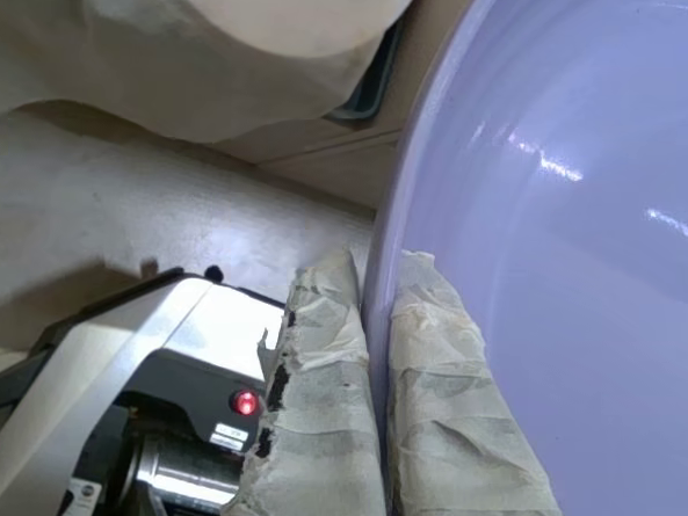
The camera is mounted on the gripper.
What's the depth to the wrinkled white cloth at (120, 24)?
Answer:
I'd estimate 23.3 in.
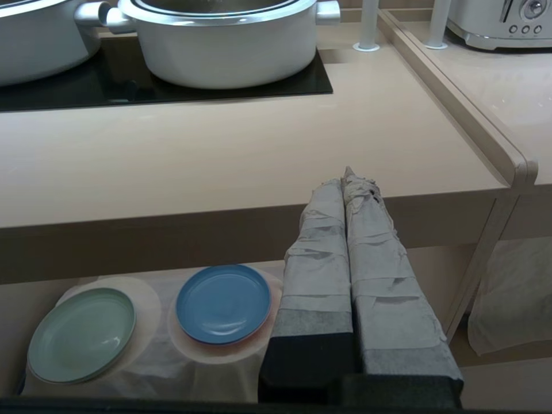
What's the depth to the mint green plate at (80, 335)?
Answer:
I'd estimate 29.8 in.
